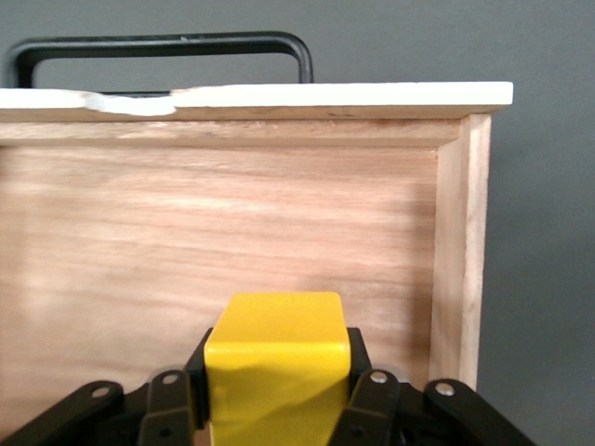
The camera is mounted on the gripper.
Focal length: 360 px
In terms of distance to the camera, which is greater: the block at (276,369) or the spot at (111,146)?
The spot at (111,146).
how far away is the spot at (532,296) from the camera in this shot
Approx. 12.7 inches.
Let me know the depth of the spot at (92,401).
Approx. 4.0 inches.
